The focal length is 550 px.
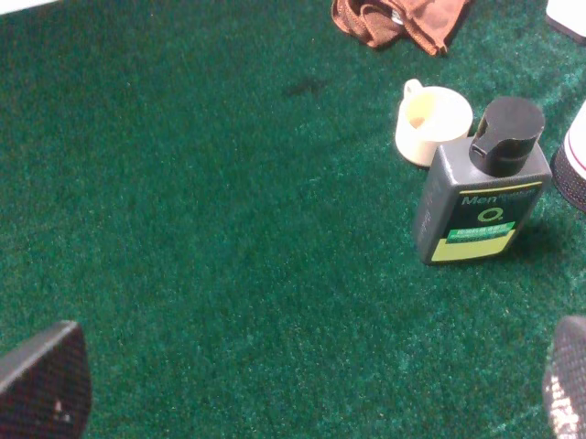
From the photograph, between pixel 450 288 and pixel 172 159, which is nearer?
pixel 450 288

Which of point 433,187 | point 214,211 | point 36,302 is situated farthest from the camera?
point 214,211

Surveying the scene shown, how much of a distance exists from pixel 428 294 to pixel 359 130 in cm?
15.8

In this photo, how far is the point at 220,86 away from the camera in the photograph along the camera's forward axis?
50.2 cm

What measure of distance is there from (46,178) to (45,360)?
0.391 meters

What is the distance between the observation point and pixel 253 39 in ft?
1.759

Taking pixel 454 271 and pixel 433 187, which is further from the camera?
pixel 454 271

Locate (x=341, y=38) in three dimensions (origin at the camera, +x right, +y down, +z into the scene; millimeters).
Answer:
(42, -177, 538)

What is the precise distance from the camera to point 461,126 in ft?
1.436

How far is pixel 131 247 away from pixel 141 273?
24mm

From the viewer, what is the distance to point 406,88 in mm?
465

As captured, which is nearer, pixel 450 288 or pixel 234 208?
pixel 450 288

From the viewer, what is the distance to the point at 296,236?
0.417 metres

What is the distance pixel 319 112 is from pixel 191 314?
0.690 feet

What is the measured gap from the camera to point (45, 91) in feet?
1.624

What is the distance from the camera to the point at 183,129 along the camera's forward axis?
473 mm

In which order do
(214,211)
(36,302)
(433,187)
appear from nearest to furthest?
1. (433,187)
2. (36,302)
3. (214,211)

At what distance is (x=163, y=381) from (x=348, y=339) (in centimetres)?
12.3

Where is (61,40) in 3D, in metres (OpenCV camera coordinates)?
(-0.224, -0.173, 0.531)

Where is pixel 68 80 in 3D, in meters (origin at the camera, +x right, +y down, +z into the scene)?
(-0.206, -0.127, 0.502)

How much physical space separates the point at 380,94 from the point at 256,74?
0.374 feet

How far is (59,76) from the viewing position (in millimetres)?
505

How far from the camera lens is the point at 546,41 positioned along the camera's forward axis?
53.6cm
